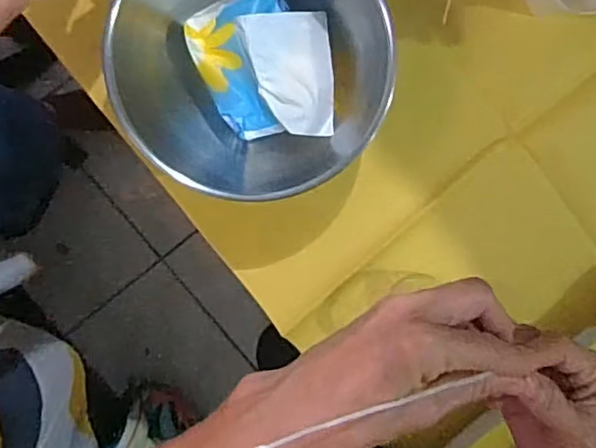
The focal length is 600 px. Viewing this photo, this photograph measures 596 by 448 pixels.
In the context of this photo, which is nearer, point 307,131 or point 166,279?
point 307,131

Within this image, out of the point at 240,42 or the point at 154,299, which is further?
the point at 154,299

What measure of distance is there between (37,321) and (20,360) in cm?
23.1

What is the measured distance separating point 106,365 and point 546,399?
1123mm

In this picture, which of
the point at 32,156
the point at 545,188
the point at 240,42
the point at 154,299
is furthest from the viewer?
the point at 154,299

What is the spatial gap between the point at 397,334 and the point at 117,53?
1.138 ft

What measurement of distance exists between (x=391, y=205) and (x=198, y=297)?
32.07 inches

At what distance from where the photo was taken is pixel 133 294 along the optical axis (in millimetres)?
1322

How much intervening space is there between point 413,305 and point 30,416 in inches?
33.51

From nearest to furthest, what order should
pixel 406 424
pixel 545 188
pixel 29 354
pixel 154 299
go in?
pixel 406 424 < pixel 545 188 < pixel 29 354 < pixel 154 299

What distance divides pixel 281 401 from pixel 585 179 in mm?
458

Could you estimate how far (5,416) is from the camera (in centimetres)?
96.6

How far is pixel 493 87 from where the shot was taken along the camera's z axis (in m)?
0.576

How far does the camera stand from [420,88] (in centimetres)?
59.0

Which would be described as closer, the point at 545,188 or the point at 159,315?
the point at 545,188

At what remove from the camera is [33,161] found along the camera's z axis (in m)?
1.201

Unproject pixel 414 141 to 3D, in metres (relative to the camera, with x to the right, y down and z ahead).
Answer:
(0.120, -0.085, 0.598)

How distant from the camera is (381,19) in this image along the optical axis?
19.24 inches

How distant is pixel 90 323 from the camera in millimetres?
1300

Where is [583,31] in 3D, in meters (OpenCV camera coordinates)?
(0.290, -0.194, 0.563)

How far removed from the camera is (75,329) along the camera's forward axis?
128.6 centimetres

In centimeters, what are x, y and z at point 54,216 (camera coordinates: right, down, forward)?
(-46.7, -2.2, 124.9)

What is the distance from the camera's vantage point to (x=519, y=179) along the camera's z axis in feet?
1.961
